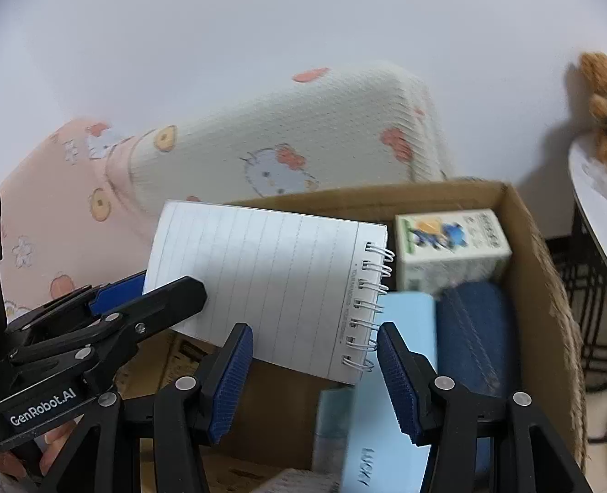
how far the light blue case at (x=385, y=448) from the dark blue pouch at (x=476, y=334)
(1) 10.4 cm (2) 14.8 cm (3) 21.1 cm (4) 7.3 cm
1

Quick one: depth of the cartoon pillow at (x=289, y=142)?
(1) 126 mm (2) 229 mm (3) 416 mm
3

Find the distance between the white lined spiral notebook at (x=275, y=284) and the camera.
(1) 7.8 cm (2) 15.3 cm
2

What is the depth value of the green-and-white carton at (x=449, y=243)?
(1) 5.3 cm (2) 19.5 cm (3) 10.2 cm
2

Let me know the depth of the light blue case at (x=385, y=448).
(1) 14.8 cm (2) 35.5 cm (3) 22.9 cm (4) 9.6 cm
1

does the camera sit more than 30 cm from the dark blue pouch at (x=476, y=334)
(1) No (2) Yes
1

